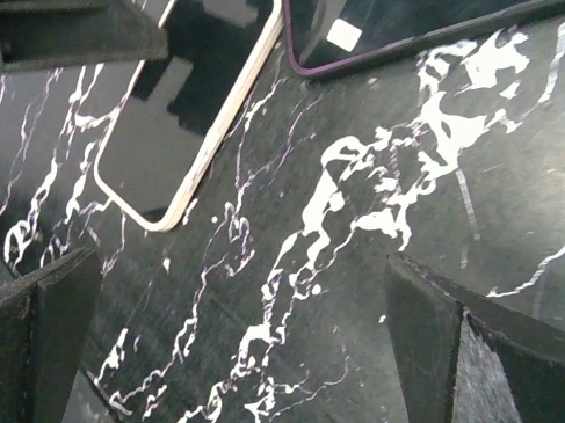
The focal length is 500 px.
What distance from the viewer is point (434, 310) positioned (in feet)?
0.348

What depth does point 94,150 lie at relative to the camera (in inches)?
13.19

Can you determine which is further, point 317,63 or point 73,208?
point 73,208

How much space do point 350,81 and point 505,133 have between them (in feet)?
0.245

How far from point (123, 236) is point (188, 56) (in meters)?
0.118

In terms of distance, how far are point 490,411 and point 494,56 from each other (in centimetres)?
17.0

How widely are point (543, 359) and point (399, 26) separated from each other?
0.604 feet

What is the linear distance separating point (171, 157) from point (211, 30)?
75mm

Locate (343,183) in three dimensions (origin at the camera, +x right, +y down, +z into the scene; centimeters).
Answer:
(2.9, -1.3, 24.1)

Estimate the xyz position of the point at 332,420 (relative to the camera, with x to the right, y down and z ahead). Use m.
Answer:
(0.023, 0.097, 0.235)

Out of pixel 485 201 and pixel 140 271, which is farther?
pixel 140 271

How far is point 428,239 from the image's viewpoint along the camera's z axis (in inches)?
8.62

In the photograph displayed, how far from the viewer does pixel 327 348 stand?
0.239 metres

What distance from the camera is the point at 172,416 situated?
0.928 feet

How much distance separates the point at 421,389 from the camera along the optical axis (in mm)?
117

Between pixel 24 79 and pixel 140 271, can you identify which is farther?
pixel 24 79

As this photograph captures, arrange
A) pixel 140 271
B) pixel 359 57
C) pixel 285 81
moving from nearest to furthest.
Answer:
1. pixel 359 57
2. pixel 285 81
3. pixel 140 271

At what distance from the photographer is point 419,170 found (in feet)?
0.731

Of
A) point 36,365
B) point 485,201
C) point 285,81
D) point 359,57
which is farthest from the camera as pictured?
point 285,81

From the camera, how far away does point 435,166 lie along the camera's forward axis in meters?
0.219

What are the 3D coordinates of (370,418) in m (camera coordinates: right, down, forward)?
(0.039, 0.092, 0.226)

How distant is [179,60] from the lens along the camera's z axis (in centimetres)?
29.1

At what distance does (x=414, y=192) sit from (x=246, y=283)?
98 millimetres
